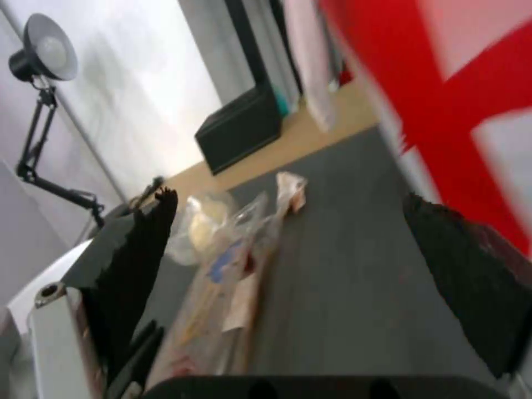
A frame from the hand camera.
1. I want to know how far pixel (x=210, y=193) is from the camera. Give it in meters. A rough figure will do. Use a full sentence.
The estimated depth of pixel (x=210, y=193) from the camera is 0.44 m.
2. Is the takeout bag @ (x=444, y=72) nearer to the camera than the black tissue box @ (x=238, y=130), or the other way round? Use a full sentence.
Between the black tissue box @ (x=238, y=130) and the takeout bag @ (x=444, y=72), the lens is nearest to the takeout bag.
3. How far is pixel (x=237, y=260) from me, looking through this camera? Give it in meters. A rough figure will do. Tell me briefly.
From the lens, pixel (x=237, y=260) is about 0.34 m away.
